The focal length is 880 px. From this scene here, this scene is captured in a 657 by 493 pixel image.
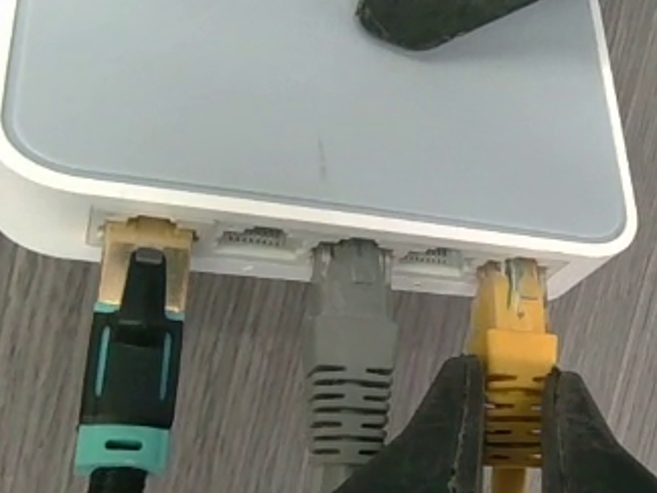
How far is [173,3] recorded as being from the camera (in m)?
0.139

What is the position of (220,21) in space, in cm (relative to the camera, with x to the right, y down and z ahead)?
(-1.5, -3.4, 14.0)

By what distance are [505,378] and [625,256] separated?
0.407 ft

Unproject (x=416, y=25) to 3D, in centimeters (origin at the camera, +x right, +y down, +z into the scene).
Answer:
(1.5, -3.6, 14.4)

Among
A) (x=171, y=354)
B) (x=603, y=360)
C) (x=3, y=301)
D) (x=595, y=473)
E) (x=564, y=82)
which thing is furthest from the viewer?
(x=603, y=360)

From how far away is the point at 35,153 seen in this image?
123mm

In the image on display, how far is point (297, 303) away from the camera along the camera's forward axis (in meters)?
0.202

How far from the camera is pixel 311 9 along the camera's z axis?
0.146 m

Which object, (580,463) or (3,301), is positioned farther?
(3,301)

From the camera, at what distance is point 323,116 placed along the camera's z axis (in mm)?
138

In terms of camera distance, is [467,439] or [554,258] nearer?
[467,439]

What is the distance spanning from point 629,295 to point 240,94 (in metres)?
0.149

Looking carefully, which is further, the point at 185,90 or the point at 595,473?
the point at 185,90

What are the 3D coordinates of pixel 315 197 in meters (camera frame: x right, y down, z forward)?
(-0.001, -0.007, 0.132)

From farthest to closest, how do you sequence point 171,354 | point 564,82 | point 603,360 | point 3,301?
point 603,360 > point 3,301 > point 564,82 > point 171,354

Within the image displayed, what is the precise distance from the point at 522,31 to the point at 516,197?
0.036m

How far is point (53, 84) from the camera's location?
0.128 metres

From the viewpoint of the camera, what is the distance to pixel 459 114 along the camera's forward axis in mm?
146

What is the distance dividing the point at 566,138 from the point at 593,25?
0.029 metres

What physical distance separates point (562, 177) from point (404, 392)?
0.088 m

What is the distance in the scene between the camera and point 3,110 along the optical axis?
0.408 ft

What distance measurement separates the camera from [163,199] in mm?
126

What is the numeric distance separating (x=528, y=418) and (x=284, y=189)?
4.8 centimetres
